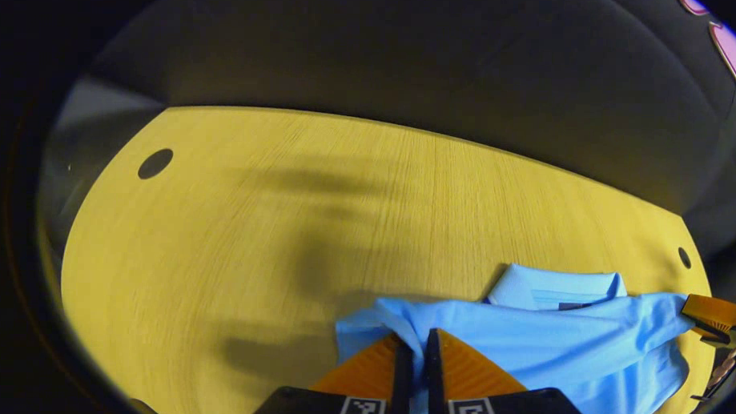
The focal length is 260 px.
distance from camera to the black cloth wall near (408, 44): 17.7 cm
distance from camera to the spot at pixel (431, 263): 19.1 cm
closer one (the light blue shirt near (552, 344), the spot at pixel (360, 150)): the light blue shirt near (552, 344)
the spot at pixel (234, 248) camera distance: 19.3 cm
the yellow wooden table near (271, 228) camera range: 20.7 cm
